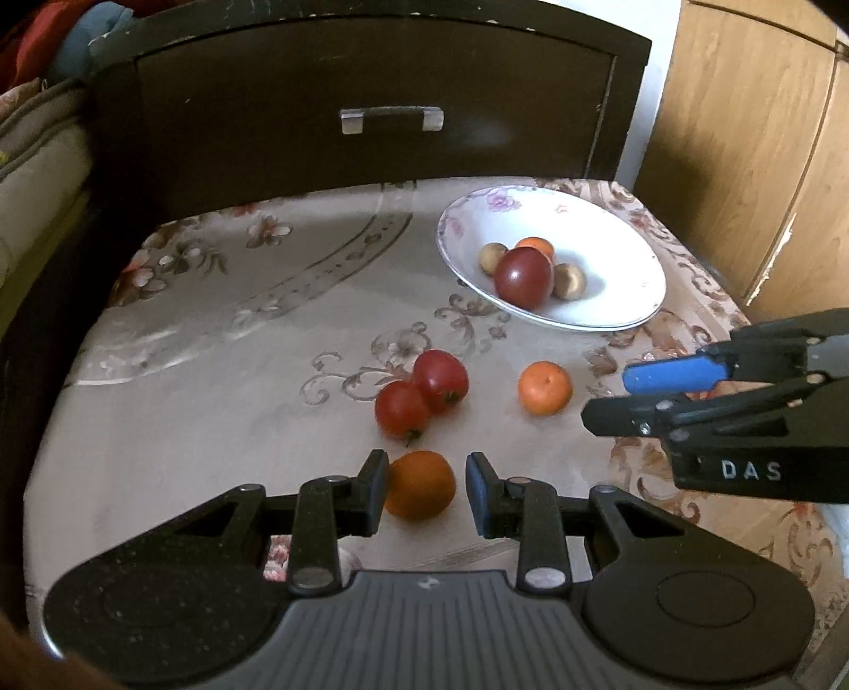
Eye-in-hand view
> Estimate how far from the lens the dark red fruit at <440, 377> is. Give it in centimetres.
19.6 centimeters
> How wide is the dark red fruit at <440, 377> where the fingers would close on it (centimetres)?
2.5 centimeters
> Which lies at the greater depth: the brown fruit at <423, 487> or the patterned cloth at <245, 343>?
the patterned cloth
